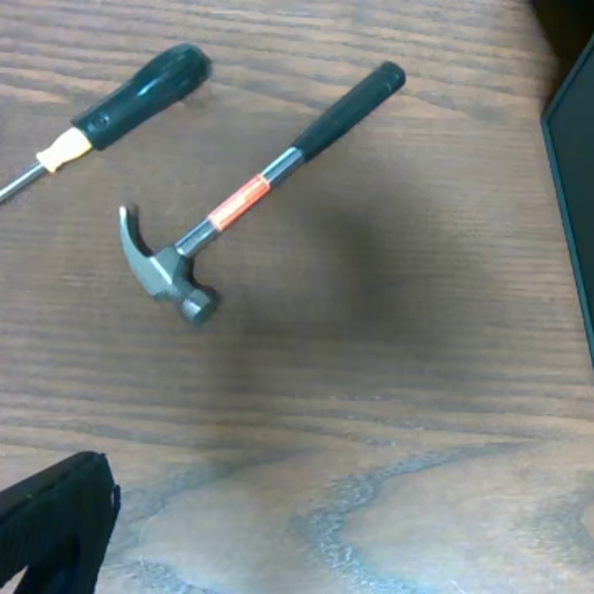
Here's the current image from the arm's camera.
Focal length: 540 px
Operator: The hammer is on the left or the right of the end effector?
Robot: left
